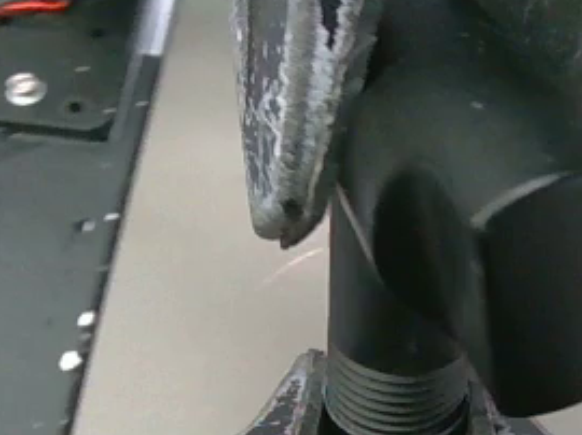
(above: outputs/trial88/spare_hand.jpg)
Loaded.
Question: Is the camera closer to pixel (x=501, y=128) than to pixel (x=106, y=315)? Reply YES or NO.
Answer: YES.

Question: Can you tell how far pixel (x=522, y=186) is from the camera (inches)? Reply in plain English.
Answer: From where the picture was taken, pixel (x=522, y=186) is about 2.3 in away.

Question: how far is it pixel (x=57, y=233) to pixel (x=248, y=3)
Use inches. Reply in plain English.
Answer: Measured point to point, pixel (x=57, y=233) and pixel (x=248, y=3) are 10.8 in apart.

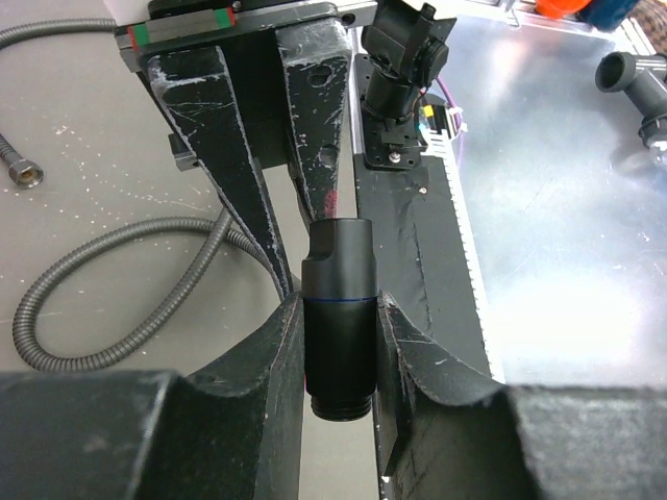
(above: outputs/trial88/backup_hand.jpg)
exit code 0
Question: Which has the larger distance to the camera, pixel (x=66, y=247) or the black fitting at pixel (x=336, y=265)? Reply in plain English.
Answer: Between pixel (x=66, y=247) and the black fitting at pixel (x=336, y=265), the object deeper in the scene is pixel (x=66, y=247).

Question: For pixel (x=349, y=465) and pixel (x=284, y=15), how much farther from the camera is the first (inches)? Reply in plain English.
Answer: In this image, pixel (x=349, y=465) is behind pixel (x=284, y=15) by roughly 8.2 in.

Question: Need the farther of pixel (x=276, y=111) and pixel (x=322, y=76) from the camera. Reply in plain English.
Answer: Comparing pixel (x=276, y=111) with pixel (x=322, y=76), the object at greater depth is pixel (x=276, y=111).

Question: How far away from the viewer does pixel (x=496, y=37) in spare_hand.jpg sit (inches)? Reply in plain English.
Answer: Pixel (x=496, y=37) in spare_hand.jpg lies at roughly 3.1 in from the camera.

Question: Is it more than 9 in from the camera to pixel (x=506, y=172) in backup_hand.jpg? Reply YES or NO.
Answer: YES.

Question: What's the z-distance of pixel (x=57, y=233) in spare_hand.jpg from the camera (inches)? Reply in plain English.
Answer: The estimated depth of pixel (x=57, y=233) in spare_hand.jpg from the camera is 13.9 in.

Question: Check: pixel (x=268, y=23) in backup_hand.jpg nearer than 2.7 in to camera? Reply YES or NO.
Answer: NO.

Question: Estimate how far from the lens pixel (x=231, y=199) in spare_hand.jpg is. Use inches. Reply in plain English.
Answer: The estimated depth of pixel (x=231, y=199) in spare_hand.jpg from the camera is 14.2 in.

